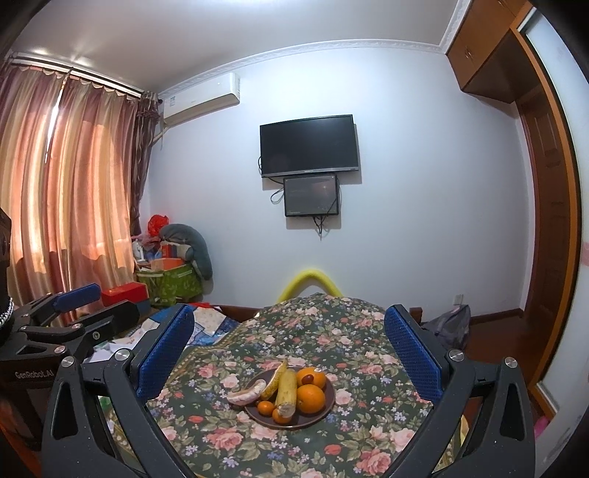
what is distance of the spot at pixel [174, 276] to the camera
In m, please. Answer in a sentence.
The image puts the spot at pixel [174, 276] at a depth of 1.6 m.
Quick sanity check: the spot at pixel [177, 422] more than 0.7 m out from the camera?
no
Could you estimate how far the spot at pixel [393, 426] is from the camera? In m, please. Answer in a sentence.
The scene depth at the spot at pixel [393, 426] is 0.3 m.
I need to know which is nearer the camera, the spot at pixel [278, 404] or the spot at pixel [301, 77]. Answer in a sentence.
Between the spot at pixel [278, 404] and the spot at pixel [301, 77], the one that comes first in depth is the spot at pixel [278, 404].
